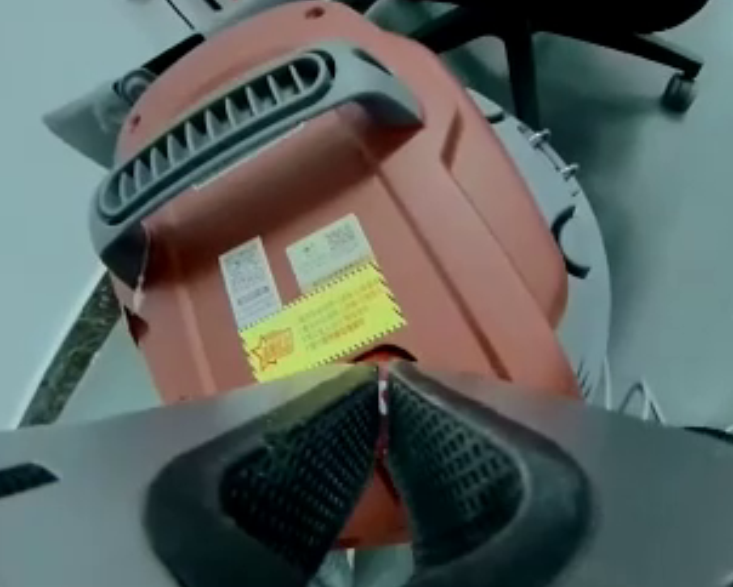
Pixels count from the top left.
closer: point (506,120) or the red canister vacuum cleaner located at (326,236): The red canister vacuum cleaner located at (326,236).
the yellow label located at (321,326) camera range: 14 cm.
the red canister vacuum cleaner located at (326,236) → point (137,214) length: 7 cm.
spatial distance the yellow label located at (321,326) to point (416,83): 11 cm.
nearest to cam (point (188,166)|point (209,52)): Point (188,166).
